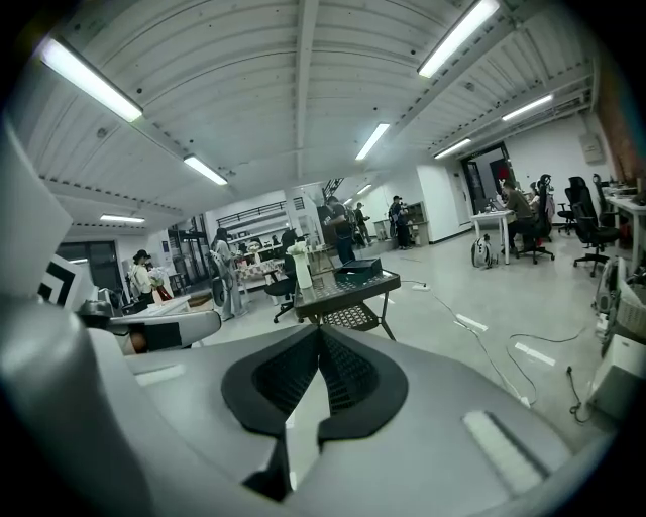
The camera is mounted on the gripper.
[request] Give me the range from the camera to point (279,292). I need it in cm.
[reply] 180.2 cm
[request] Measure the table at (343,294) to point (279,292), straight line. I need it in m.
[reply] 1.236 m
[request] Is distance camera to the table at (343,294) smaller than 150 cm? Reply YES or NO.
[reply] YES
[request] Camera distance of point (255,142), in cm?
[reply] 225.8 cm
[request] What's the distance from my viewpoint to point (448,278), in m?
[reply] 1.830 m
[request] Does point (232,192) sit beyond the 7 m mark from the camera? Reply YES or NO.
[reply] NO
